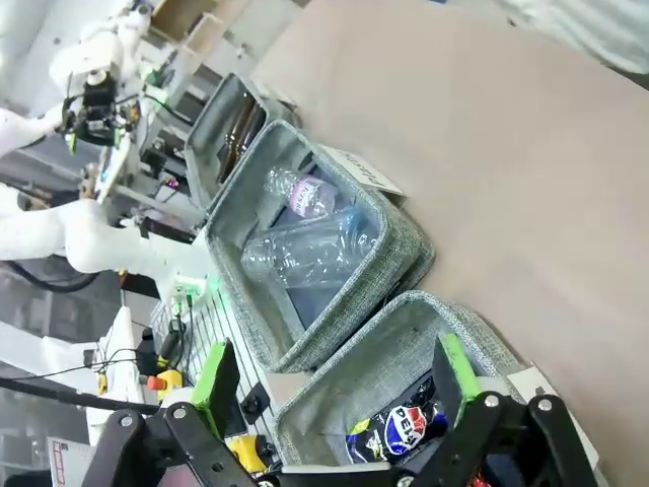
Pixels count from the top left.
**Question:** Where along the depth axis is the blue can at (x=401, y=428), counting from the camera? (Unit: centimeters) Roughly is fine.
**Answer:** The depth is 29 centimeters.

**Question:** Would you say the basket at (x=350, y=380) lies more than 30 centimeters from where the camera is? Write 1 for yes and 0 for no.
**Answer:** 1

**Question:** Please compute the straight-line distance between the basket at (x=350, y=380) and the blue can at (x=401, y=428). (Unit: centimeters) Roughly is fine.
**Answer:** They're about 9 centimeters apart.

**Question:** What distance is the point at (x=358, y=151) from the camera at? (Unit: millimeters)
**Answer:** I'd say 517 millimeters.

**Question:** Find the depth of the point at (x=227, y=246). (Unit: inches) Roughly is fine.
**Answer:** Approximately 22 inches.

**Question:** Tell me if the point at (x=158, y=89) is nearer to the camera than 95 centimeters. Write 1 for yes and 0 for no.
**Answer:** 0

